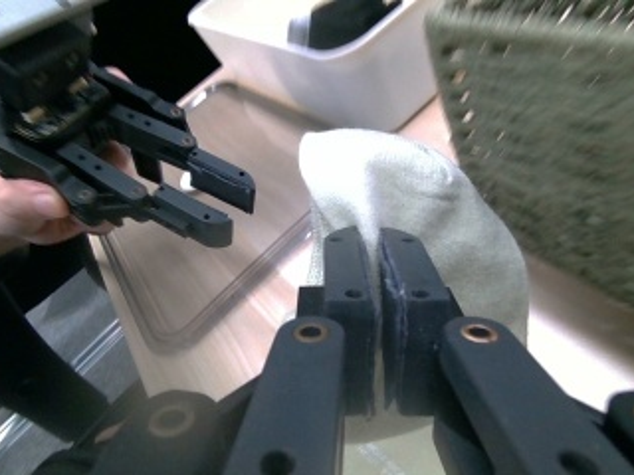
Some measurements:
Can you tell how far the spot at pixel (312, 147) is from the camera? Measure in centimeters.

14.3

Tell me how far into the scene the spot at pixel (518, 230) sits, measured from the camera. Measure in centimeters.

19.9

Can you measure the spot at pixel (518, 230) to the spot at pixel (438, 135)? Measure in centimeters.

11.0

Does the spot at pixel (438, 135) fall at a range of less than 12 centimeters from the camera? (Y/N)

N

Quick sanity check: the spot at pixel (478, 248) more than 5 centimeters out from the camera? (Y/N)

Y

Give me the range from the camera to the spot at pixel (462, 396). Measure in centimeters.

6.1

